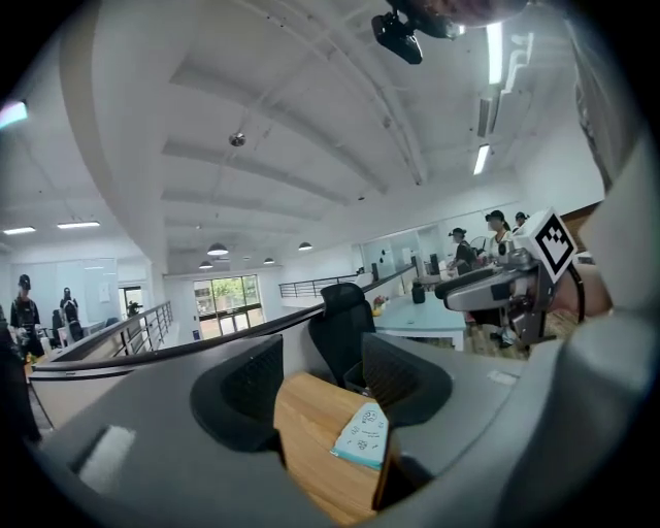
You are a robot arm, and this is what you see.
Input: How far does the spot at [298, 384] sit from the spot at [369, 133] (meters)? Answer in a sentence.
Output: The distance of the spot at [369, 133] from the spot at [298, 384] is about 3.60 meters.
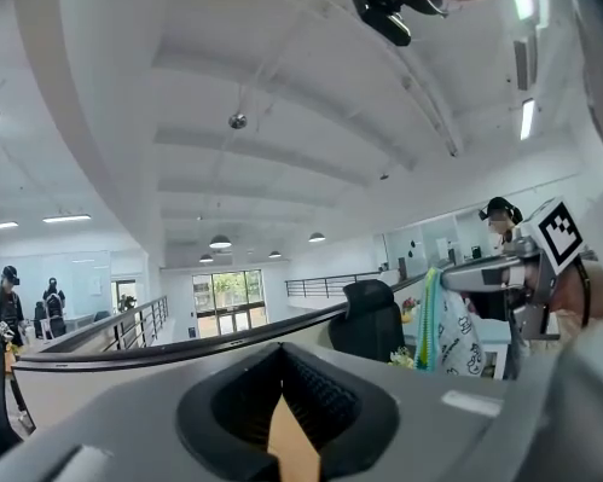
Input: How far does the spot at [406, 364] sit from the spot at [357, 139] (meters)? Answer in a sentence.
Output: The distance of the spot at [357, 139] from the spot at [406, 364] is about 3.83 meters.
